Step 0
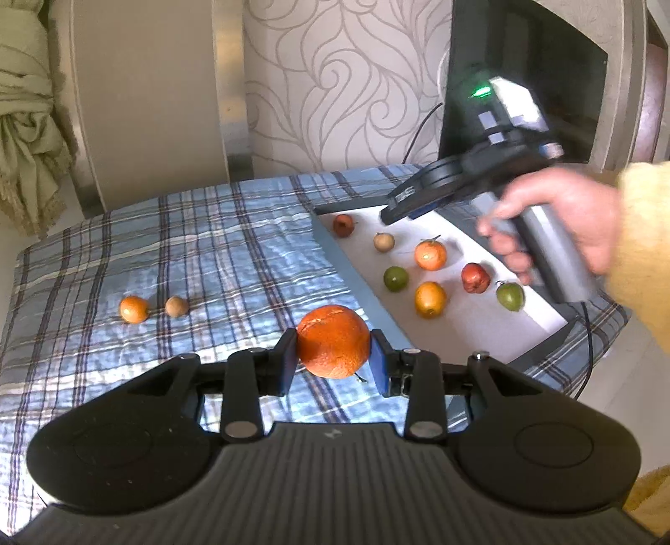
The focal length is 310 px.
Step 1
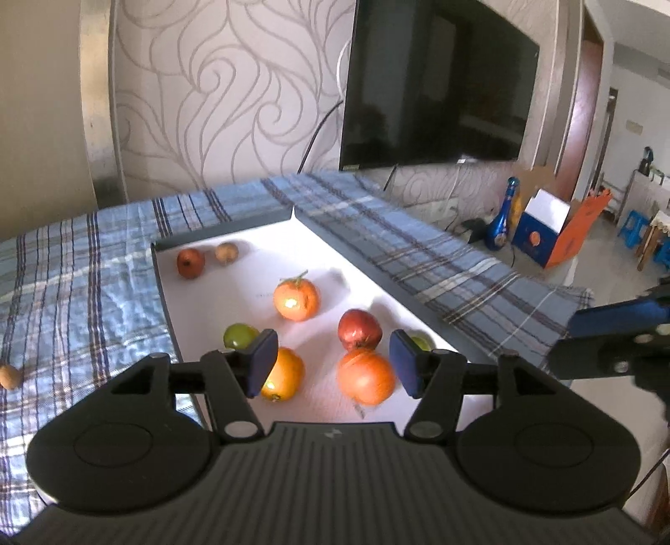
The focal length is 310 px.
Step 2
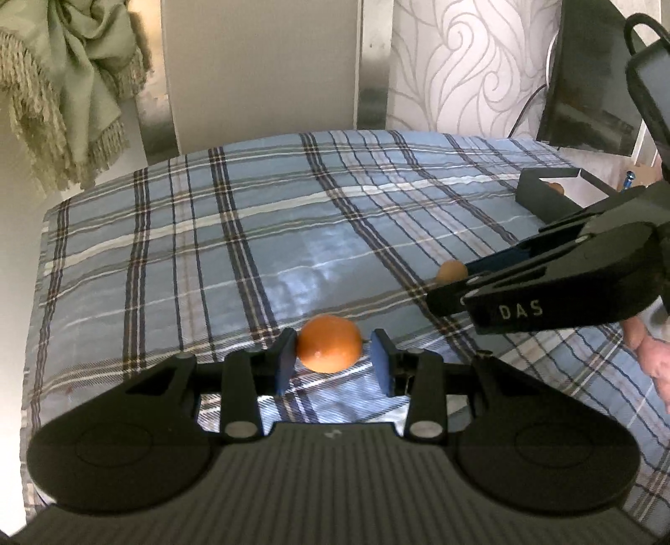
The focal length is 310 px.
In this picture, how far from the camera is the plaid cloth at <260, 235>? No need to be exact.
256 millimeters
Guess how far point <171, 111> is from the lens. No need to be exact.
369 millimeters
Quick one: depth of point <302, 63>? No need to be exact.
398 millimeters
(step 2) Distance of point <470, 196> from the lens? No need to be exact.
327 millimeters
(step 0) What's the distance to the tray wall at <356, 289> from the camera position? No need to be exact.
317 millimeters
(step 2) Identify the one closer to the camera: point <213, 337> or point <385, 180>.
point <213, 337>
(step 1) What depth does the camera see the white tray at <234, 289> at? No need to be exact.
295 millimeters
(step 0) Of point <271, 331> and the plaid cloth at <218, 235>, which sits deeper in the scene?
the plaid cloth at <218, 235>
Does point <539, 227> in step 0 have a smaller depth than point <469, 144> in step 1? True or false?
true
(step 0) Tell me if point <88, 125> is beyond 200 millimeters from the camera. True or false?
true
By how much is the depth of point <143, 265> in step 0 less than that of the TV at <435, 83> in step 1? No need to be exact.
303 millimeters
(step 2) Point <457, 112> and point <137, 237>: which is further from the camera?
point <457, 112>
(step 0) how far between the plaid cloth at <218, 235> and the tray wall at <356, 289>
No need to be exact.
237 millimeters
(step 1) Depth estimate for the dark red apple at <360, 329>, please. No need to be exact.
224 millimeters
